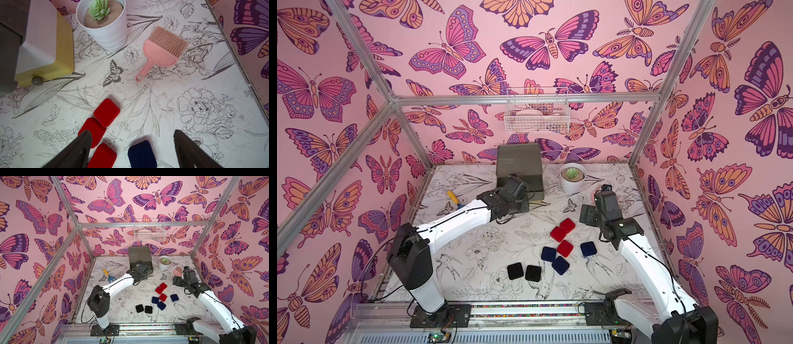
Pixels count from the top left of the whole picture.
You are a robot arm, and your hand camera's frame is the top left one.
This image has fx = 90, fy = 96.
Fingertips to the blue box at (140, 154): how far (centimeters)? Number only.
16.9
